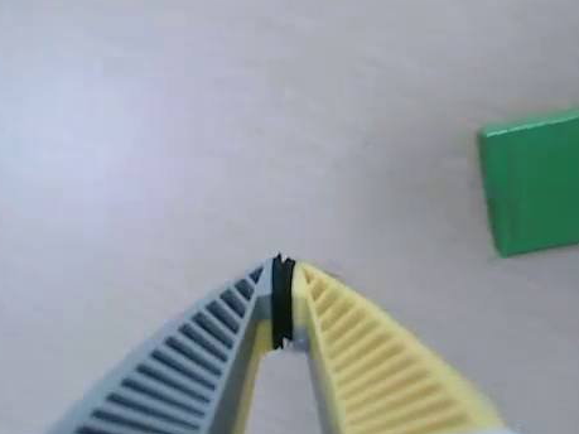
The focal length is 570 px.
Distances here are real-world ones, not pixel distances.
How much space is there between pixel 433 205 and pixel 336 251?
2.9cm

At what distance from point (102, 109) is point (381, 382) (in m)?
0.10

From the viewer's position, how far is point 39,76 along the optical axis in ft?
0.48

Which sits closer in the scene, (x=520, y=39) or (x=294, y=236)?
(x=520, y=39)

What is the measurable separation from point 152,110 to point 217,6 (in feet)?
0.10

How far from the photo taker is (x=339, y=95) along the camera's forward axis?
14.3cm

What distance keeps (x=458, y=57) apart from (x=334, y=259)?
0.06 meters

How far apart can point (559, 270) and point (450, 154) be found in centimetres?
4.6

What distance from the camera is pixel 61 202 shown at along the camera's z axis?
0.519 feet

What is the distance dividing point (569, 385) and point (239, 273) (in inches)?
4.07

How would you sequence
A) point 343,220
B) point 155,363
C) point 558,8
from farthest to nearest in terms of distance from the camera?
point 343,220
point 558,8
point 155,363

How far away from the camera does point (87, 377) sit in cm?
18.0

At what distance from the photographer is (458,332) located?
0.17 meters

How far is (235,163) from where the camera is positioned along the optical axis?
151 millimetres

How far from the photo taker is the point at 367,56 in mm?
139

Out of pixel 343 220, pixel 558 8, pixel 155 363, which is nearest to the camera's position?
pixel 155 363

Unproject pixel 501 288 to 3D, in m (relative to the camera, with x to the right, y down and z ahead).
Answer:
(0.059, 0.020, 0.160)

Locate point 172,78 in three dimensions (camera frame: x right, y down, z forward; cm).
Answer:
(-2.9, -3.5, 14.4)

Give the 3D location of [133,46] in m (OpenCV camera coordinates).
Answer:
(-0.038, -0.042, 0.141)

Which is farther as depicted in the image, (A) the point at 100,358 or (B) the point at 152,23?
(A) the point at 100,358

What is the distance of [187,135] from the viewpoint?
0.488 feet

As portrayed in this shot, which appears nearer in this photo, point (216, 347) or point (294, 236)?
point (216, 347)

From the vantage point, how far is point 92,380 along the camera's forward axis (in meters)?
0.18
